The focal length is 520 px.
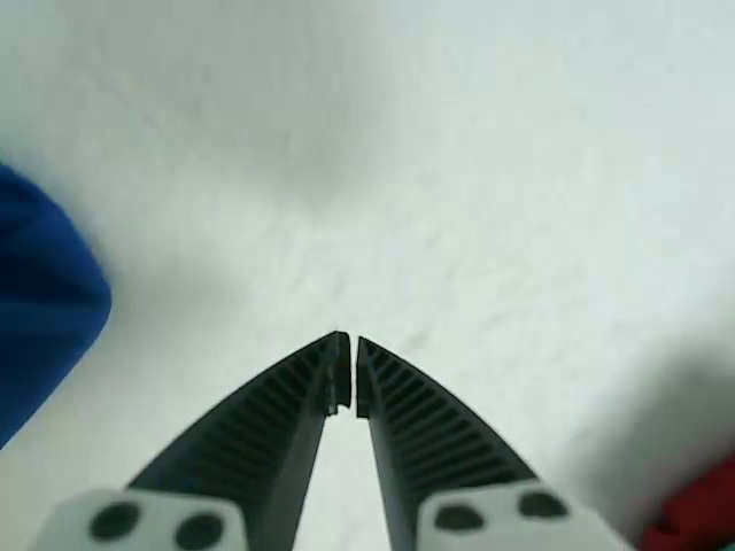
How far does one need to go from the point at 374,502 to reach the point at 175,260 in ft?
0.36

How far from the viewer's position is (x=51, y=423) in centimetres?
17.2

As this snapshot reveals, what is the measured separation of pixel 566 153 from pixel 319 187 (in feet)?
0.26

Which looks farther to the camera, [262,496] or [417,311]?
[417,311]

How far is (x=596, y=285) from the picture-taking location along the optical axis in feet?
0.57

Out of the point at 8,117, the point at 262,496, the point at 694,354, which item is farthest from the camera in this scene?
the point at 694,354

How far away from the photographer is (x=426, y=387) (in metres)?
0.11

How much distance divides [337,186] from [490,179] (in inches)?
1.92

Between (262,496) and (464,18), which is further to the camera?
(464,18)

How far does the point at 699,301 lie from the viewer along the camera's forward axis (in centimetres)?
17.8

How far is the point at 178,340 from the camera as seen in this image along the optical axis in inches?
6.65

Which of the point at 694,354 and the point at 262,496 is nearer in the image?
the point at 262,496

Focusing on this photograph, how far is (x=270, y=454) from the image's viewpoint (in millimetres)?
90

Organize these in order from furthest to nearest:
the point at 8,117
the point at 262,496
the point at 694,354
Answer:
the point at 694,354
the point at 8,117
the point at 262,496

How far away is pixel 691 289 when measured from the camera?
6.97 inches

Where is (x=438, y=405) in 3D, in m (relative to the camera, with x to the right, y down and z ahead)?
(0.012, 0.026, 0.103)

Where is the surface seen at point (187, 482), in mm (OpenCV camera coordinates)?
(-30, 33, 82)

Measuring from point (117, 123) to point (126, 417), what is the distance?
9.5 centimetres

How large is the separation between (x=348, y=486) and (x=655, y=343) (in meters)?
0.12

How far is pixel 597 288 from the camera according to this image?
175 millimetres

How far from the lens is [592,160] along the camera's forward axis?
16.5cm

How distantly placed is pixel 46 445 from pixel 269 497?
13.5cm

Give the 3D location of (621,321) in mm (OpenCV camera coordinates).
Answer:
(83, 16, 178)
